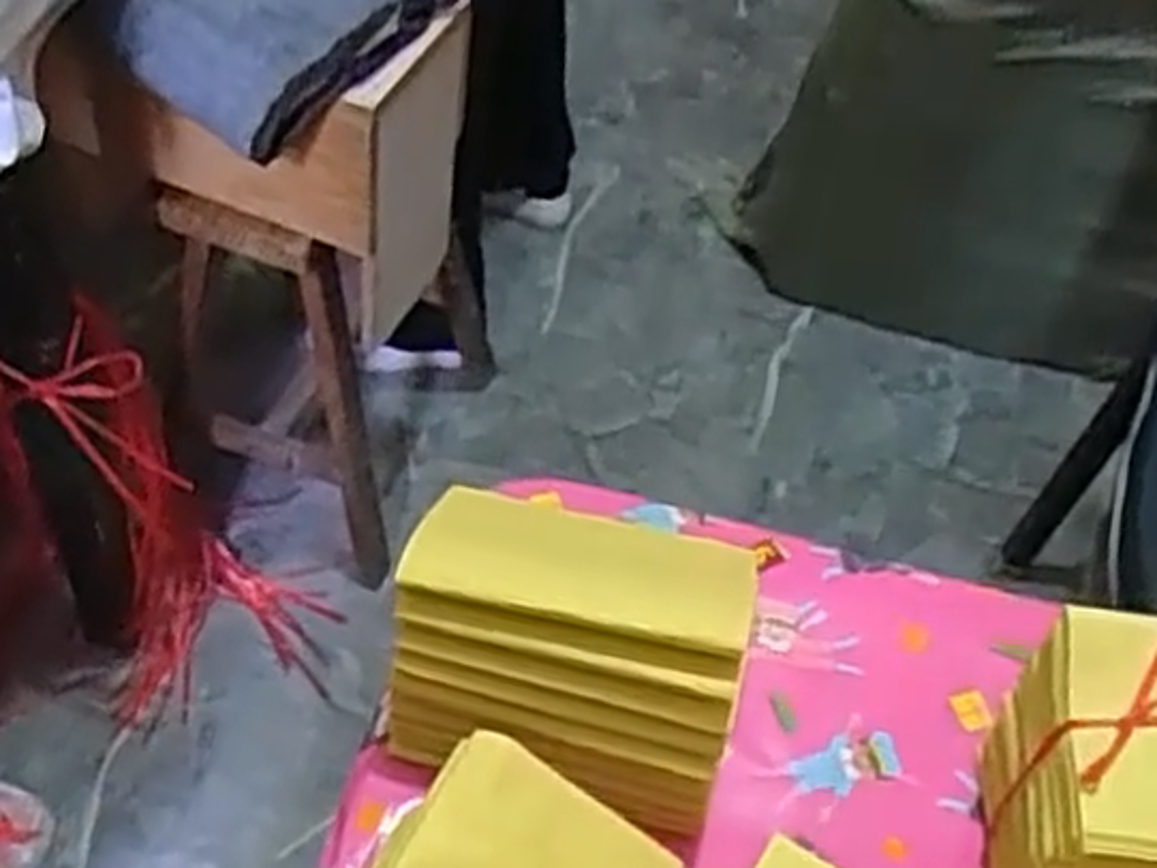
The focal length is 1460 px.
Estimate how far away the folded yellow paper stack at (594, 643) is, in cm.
71.6
